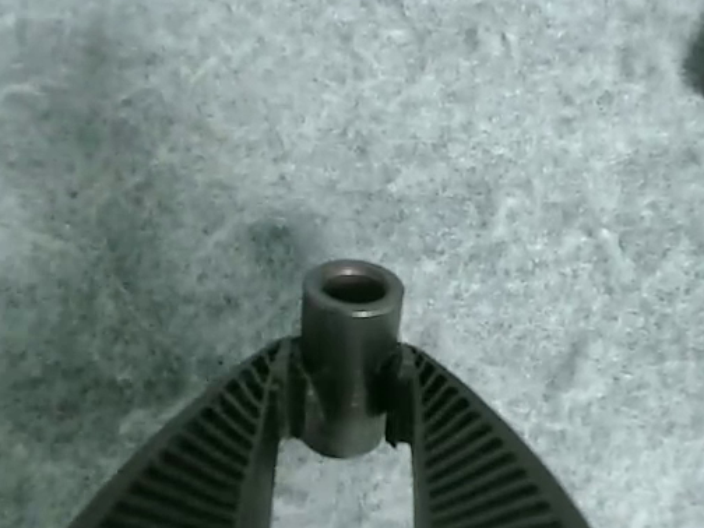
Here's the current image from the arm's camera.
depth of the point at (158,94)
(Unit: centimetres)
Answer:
19.0 cm
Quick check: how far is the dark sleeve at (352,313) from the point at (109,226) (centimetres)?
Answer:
10.0 cm
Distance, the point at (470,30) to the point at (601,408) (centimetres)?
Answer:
11.4 cm
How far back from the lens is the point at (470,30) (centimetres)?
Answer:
18.7 cm
